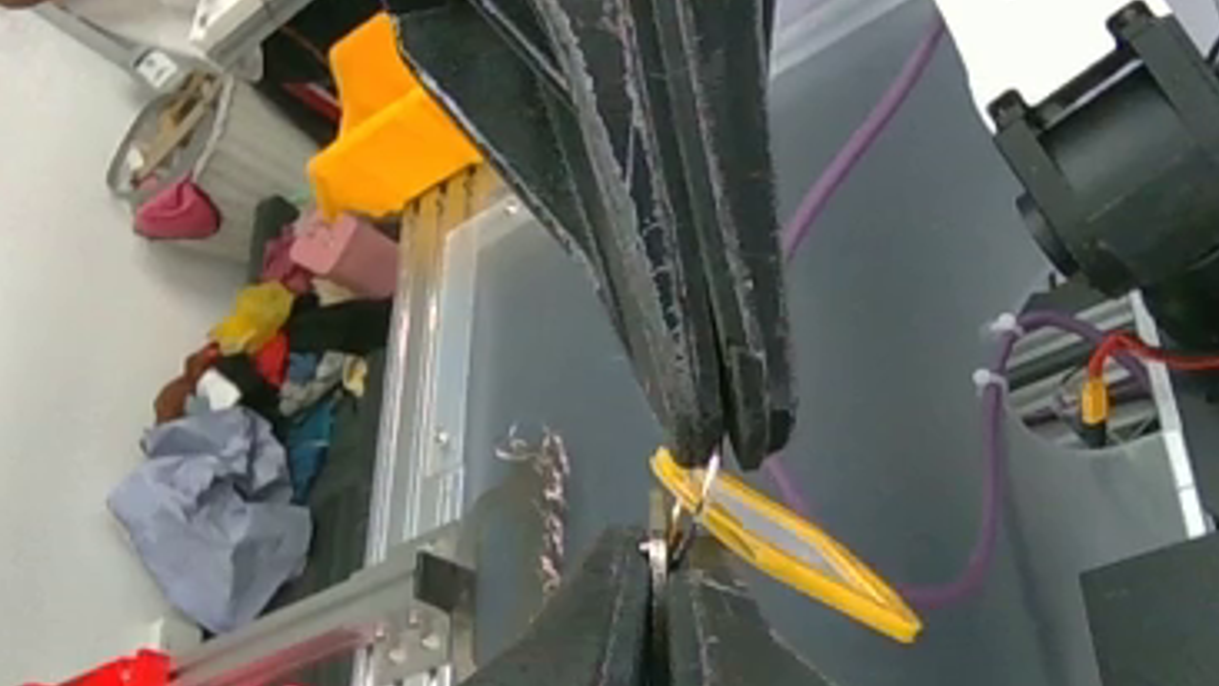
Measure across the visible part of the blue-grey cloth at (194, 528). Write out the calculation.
Physical size ≈ 29.8 cm
Edges: (143, 561), (287, 471)
Size in pixels = √((287 - 143)² + (561 - 471)²) = 170 px
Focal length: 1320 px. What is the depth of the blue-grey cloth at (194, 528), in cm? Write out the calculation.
Depth = focal length × physical size / size in pixels = 1320 × 29.8 / 170 = 231.4 cm
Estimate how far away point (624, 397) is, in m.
0.733
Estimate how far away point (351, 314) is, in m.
2.570
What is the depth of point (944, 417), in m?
0.588
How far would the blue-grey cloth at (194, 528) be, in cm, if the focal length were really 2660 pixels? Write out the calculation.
Depth = focal length × physical size / size in pixels = 2660 × 29.8 / 170 = 466.3 cm
